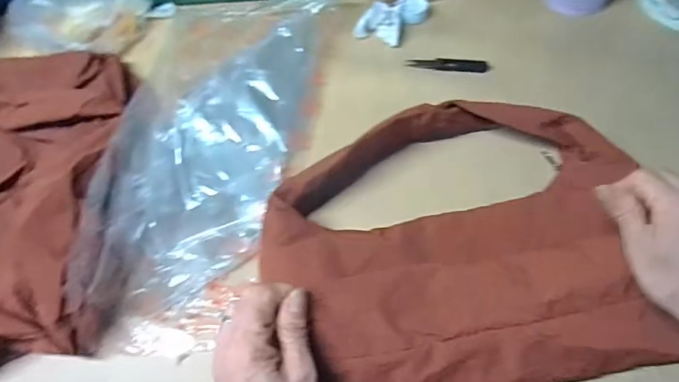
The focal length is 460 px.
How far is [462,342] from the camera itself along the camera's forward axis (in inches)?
13.44

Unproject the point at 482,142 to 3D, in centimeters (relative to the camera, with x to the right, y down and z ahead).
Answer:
(16.3, -5.4, 51.6)

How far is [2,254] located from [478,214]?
0.448 m

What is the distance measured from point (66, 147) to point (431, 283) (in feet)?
1.394

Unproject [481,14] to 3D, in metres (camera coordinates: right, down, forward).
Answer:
(0.220, -0.270, 0.711)

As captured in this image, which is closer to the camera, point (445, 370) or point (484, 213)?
point (445, 370)

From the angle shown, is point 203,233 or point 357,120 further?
point 357,120

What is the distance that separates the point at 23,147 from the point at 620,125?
2.319ft

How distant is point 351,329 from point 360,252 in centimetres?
8.7

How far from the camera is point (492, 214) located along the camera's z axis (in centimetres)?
43.5

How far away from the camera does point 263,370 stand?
0.996ft

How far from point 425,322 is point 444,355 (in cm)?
2.8

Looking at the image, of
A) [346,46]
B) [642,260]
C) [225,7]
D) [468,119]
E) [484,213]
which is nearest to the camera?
[642,260]

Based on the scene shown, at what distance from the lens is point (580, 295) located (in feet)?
1.136

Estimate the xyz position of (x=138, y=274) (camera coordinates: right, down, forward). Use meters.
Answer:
(-0.203, 0.086, 0.487)

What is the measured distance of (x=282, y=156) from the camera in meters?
0.543

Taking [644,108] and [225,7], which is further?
[225,7]

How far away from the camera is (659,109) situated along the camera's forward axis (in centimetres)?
53.0

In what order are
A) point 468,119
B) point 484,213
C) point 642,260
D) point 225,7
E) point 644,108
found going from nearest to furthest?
point 642,260
point 484,213
point 468,119
point 644,108
point 225,7

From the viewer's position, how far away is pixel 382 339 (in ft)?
1.115

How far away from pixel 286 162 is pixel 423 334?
271 millimetres

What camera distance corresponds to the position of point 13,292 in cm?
44.1

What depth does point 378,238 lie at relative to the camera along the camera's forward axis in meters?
0.428
